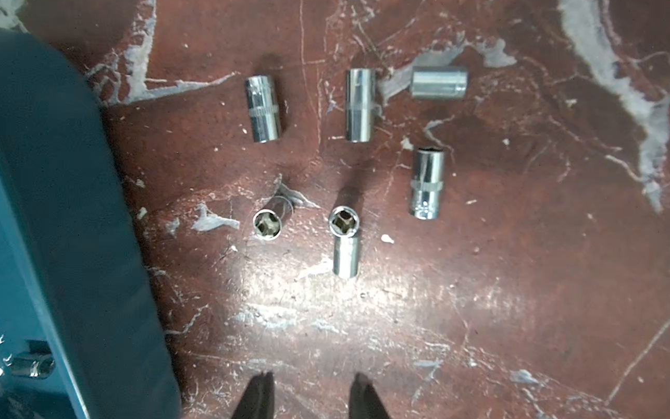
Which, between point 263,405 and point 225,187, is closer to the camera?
point 263,405

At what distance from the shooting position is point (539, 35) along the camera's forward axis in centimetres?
13.0

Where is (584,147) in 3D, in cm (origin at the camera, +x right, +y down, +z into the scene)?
(9.3, -2.2, 13.9)

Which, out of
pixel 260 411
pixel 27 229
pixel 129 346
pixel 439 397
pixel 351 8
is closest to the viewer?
pixel 260 411

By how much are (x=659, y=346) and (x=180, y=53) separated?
0.766 ft

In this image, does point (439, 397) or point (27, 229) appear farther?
point (439, 397)

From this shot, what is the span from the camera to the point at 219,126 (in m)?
0.157

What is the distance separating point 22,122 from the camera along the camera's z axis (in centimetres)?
11.4

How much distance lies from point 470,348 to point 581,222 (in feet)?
0.228

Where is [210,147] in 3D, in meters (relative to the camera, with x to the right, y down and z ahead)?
(-0.059, -0.027, 0.160)

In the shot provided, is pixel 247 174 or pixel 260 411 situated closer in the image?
pixel 260 411

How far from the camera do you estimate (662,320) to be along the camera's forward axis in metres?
0.155

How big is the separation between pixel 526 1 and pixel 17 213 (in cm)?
18.7

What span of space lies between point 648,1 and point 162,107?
190mm

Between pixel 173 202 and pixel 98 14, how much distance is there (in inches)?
3.44

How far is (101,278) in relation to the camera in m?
0.145

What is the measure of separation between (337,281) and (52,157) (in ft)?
0.423

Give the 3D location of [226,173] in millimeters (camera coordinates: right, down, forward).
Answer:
(-52, -16, 163)

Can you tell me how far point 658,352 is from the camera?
0.523 ft

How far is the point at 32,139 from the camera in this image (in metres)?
0.117

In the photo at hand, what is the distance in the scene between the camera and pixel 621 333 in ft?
0.522

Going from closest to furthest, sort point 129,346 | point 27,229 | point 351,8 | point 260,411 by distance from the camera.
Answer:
1. point 260,411
2. point 27,229
3. point 351,8
4. point 129,346

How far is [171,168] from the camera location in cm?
16.6
